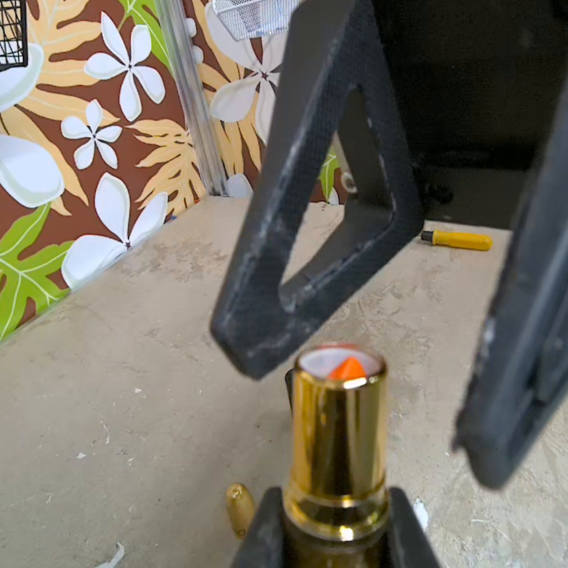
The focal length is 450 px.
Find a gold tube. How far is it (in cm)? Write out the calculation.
Position in the image: (336, 493)
Opposite edges: (283, 506), (387, 506)
Size in the image = 387 − 283 = 104 px
Physical size ≈ 1.8 cm
Distance = focal length × physical size / size in the image = 450 × 1.8 / 104 = 7.8 cm
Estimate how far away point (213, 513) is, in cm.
33.2
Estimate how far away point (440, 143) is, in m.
0.13
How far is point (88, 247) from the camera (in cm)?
68.8
